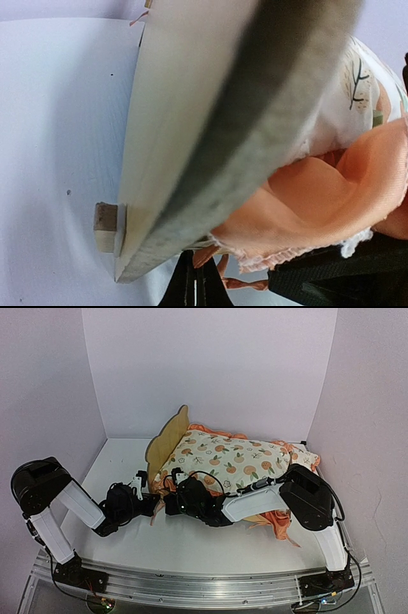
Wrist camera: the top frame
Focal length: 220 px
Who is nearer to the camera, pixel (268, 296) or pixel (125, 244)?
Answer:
Pixel (125, 244)
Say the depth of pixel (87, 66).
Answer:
24.5 cm
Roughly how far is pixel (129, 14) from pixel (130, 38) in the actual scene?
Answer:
11.8 cm
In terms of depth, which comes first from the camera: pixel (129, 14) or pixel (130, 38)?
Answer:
Pixel (130, 38)
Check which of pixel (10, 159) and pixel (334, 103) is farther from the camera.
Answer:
Pixel (10, 159)
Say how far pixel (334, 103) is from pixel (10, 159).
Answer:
23.1 cm
